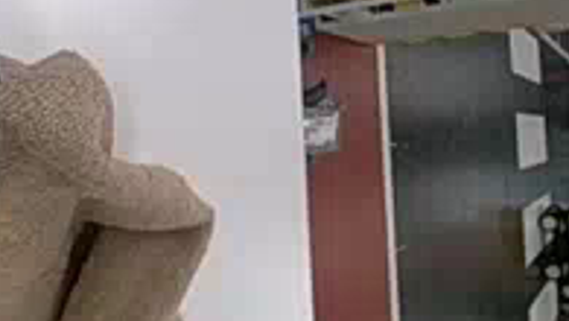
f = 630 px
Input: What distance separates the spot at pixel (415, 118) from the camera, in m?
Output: 3.66 metres.
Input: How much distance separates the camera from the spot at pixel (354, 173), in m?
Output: 2.82 metres.
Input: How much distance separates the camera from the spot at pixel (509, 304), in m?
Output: 5.63 metres.
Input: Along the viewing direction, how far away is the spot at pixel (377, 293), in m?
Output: 3.01 metres.
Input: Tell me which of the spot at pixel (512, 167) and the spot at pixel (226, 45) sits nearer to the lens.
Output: The spot at pixel (226, 45).
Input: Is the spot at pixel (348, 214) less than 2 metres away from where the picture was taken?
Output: No.
